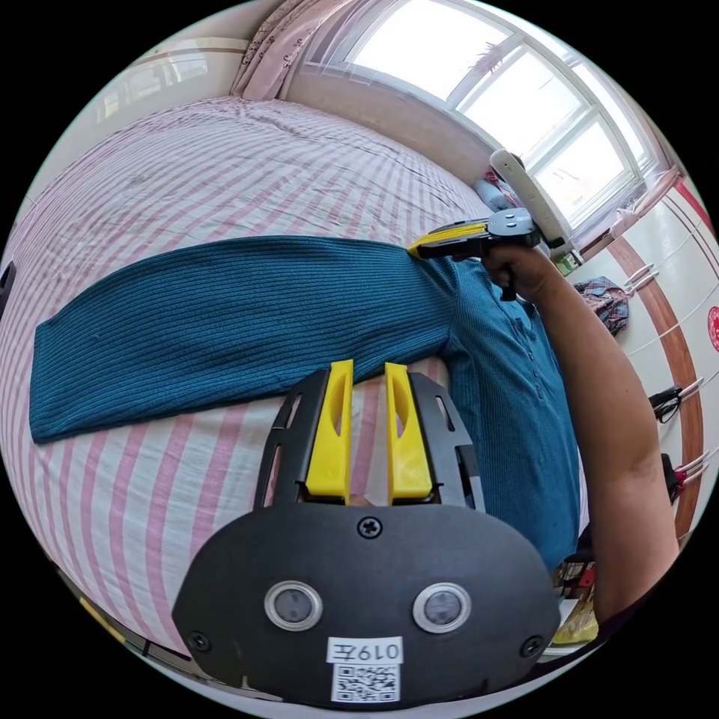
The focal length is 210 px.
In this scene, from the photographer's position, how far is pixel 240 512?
14.3cm

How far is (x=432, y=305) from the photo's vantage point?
0.333 m

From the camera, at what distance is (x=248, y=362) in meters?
0.191

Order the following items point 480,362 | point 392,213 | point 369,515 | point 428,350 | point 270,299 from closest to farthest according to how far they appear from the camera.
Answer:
1. point 369,515
2. point 270,299
3. point 428,350
4. point 480,362
5. point 392,213

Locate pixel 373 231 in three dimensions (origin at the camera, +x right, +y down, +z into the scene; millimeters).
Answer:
(23, -276, 387)

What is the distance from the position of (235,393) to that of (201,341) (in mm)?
67

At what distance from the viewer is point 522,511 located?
0.265 m

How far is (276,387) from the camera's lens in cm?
19.3

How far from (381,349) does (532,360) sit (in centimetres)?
47.5

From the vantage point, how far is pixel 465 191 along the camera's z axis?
1109 millimetres

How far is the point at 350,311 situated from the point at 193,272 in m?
0.200

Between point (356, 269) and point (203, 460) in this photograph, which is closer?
point (203, 460)

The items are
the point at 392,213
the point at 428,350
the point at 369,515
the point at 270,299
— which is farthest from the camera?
the point at 392,213

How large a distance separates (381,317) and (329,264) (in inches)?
4.24

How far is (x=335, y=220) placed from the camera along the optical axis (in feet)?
1.152

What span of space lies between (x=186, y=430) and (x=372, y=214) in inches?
20.70

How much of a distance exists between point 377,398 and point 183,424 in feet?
0.691

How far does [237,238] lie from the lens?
0.707ft

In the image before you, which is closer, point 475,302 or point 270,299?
point 270,299

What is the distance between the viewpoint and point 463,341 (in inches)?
12.96

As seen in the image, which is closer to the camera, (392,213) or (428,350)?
(428,350)

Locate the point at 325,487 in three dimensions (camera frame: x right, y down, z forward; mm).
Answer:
(-12, 41, 62)

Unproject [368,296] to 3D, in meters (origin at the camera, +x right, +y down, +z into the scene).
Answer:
(0.008, -0.095, 0.281)
